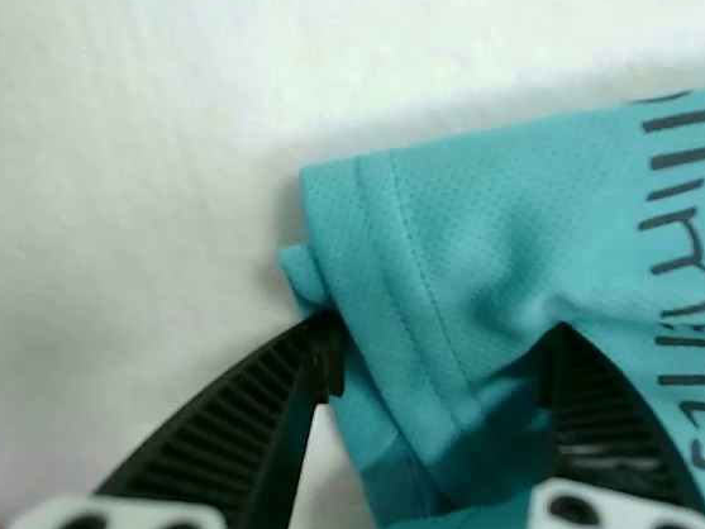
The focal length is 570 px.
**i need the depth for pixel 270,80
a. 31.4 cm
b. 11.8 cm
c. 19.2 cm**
b

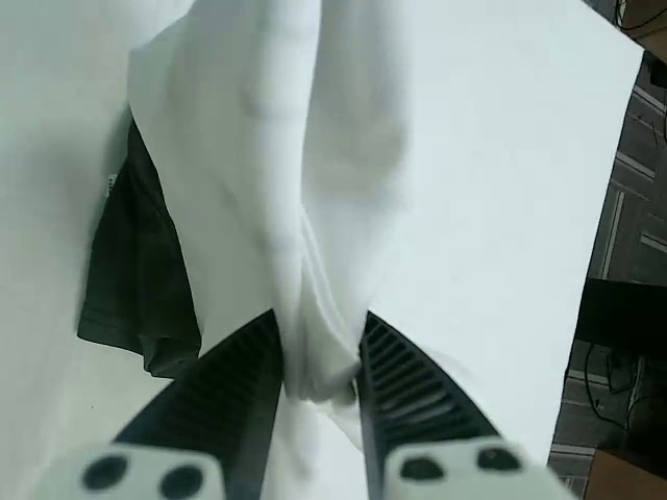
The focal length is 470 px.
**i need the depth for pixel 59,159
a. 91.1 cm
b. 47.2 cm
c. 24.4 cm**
c

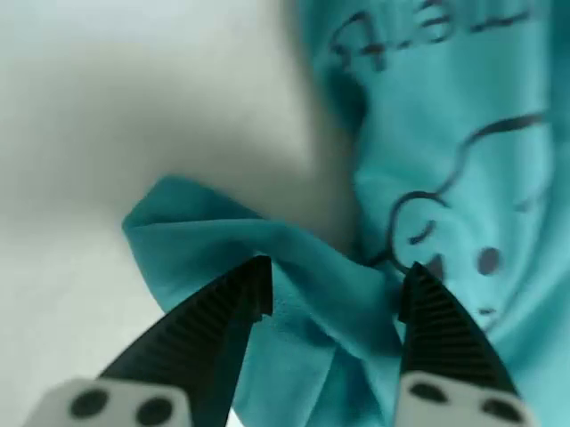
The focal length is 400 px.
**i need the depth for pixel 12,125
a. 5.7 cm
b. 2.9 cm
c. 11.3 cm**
c

